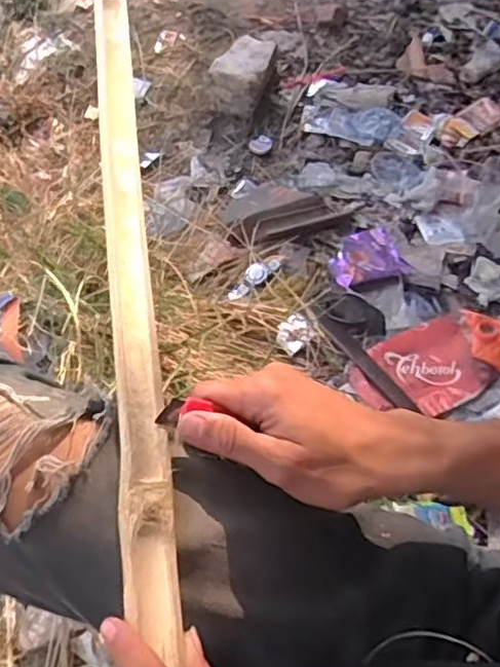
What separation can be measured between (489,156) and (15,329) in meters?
0.888

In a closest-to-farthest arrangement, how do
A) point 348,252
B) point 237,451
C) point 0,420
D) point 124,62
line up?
point 0,420 → point 237,451 → point 124,62 → point 348,252

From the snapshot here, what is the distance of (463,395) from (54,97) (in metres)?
0.883

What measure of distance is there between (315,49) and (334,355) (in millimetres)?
706

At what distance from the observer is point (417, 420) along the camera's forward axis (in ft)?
1.327

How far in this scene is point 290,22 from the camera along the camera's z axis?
4.282 ft

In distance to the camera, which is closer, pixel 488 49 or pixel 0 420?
pixel 0 420

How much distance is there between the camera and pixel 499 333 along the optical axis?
3.075 feet

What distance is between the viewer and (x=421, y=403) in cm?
92.6

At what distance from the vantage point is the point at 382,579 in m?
0.432

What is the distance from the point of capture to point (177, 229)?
1.026 m

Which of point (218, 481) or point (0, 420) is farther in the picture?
point (218, 481)

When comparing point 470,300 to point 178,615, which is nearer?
point 178,615

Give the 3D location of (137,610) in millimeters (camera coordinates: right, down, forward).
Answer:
(-61, 141, 326)

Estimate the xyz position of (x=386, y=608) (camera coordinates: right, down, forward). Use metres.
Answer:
(0.079, 0.169, 0.422)

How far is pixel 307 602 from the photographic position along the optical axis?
0.396 m

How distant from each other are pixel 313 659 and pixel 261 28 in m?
1.223

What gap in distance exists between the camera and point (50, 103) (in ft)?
3.645

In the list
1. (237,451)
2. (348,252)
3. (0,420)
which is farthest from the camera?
(348,252)

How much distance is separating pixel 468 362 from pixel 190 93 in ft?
2.302

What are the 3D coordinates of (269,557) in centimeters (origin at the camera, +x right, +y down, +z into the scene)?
(0.7, 13.0, 38.6)

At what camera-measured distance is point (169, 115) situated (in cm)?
114.8

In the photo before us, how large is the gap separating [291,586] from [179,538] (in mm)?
77
